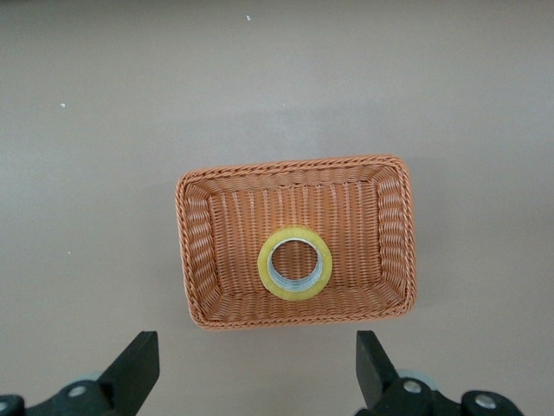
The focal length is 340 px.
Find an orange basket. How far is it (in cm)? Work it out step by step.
Pixel: (196, 260)
Opposite edges: (181, 250), (414, 234)
Size in the image = sqrt((414 - 181)^2 + (250 - 234)^2) = 234 px
Actual size ≈ 33.2 cm
Distance = focal length * actual size / size in the image = 340 * 33.2 / 234 = 48.2 cm
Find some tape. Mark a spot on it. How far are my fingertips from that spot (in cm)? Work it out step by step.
Where the fingertips would meet: at (258, 338), depth ≈ 16.4 cm
Tape: at (296, 263), depth ≈ 55.0 cm
Ahead = object depth - fingertip depth = 55.0 - 16.4 = 38.6 cm
Right of the fingertips ≈ 3.8 cm
Down from the fingertips ≈ 2.3 cm
Total distance = sqrt(ahead^2 + right^2 + down^2) = sqrt(38.6^2 + 3.8^2 + 2.3^2) = 38.9 cm
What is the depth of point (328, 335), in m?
0.569
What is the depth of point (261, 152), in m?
0.543
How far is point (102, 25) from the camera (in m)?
0.526
